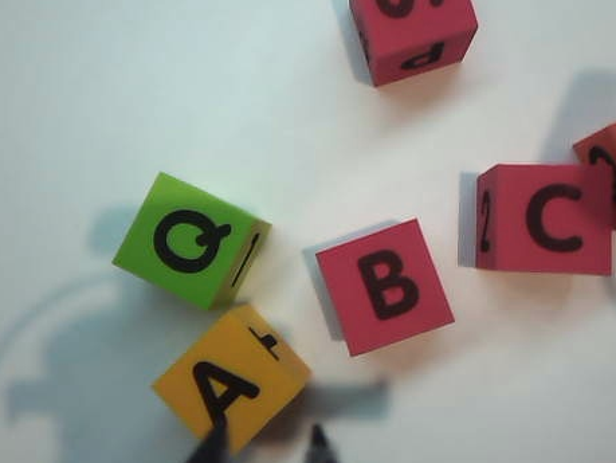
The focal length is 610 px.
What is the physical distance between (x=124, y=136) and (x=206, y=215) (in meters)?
0.092

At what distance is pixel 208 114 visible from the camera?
0.339 meters

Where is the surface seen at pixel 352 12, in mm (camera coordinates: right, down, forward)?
(24, -119, 326)

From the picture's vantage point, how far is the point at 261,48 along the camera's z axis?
0.337 m

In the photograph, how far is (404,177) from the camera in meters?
0.327

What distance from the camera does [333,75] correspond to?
1.092 feet

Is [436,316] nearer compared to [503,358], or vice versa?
[436,316]

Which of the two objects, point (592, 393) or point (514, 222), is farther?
point (592, 393)

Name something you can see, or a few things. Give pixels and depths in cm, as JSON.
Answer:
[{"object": "letter blocks", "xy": [385, 287], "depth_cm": 27.7}]

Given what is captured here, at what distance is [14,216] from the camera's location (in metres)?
0.348

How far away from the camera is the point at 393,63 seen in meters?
0.297

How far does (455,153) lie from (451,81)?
0.040 metres

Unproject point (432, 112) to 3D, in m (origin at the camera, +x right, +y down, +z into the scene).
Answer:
(0.068, -0.065, 0.327)

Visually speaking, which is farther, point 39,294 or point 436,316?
point 39,294

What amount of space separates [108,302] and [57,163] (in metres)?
0.084

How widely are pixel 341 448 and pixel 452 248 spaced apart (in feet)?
0.395

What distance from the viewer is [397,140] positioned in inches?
12.92

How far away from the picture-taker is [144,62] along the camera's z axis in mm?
344
